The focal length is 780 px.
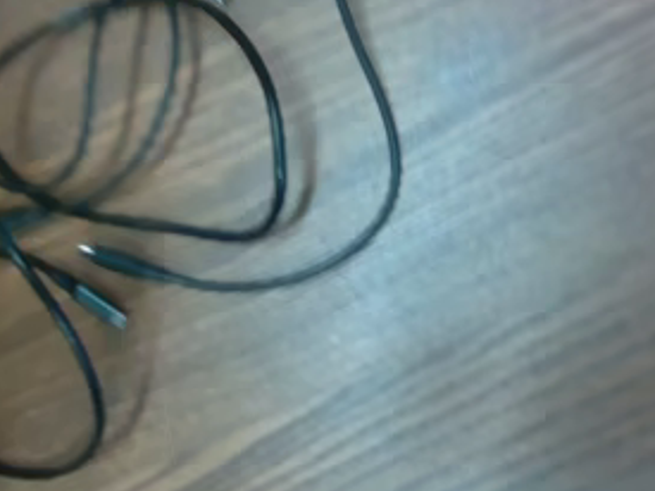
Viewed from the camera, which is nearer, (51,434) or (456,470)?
(456,470)

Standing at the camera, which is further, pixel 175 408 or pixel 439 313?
pixel 175 408

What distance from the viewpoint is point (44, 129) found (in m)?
0.371

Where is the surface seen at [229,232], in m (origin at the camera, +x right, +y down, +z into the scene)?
(-0.045, -0.006, 0.351)

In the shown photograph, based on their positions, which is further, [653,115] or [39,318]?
[39,318]

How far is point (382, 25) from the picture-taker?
34.0cm

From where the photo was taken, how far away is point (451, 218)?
0.332 metres

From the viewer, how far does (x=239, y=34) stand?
0.349 metres

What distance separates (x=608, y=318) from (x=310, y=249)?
12.3cm

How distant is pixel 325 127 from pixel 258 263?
6.7cm

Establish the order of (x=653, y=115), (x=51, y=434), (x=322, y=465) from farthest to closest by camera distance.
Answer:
1. (x=51, y=434)
2. (x=322, y=465)
3. (x=653, y=115)

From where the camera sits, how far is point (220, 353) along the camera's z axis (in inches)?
13.80

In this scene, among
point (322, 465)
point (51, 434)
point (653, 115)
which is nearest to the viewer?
point (653, 115)

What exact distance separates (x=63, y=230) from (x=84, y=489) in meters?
0.128

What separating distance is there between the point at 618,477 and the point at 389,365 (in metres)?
0.099

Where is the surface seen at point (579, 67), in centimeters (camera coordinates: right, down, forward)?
(9.9, -7.0, 32.4)

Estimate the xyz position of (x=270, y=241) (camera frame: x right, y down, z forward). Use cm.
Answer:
(-2.6, -0.1, 34.7)

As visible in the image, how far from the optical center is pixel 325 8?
0.345 m

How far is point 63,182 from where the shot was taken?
36.9 centimetres

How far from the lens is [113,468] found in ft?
1.182

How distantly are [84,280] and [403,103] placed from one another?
0.170 meters

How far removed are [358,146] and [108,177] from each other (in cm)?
12.1

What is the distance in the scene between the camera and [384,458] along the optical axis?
1.099ft
